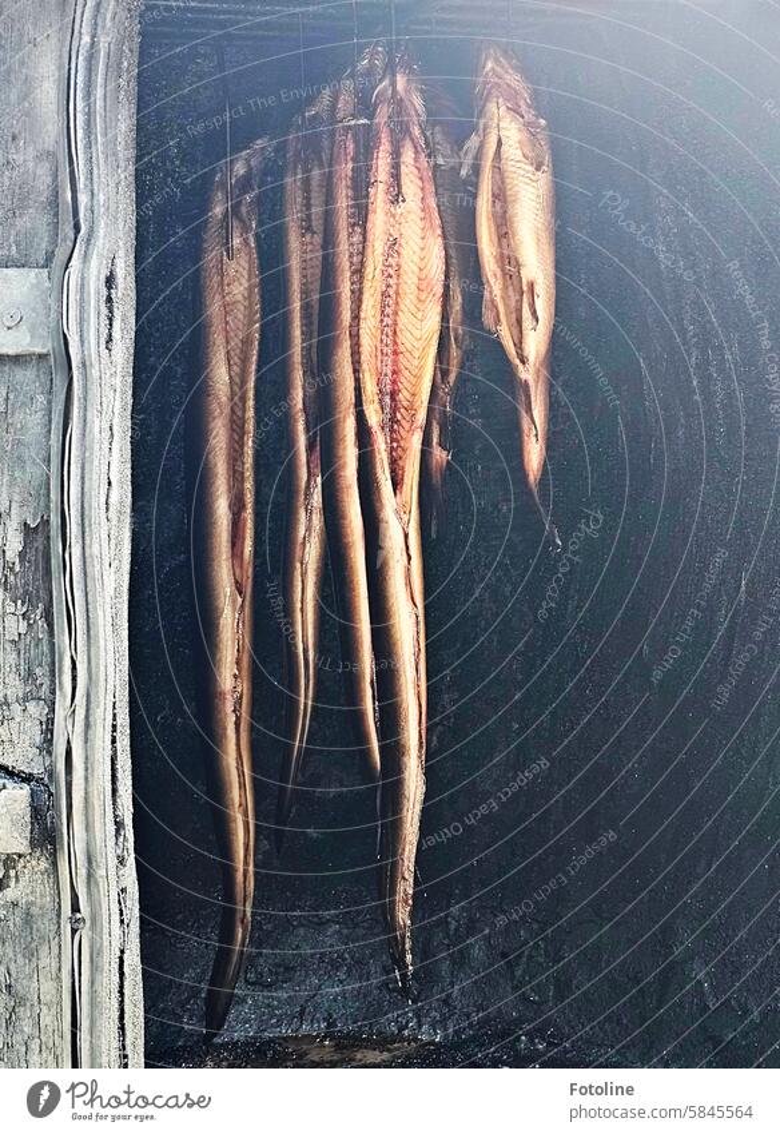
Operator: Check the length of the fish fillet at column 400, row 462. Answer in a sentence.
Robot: I'd say 78 centimeters.
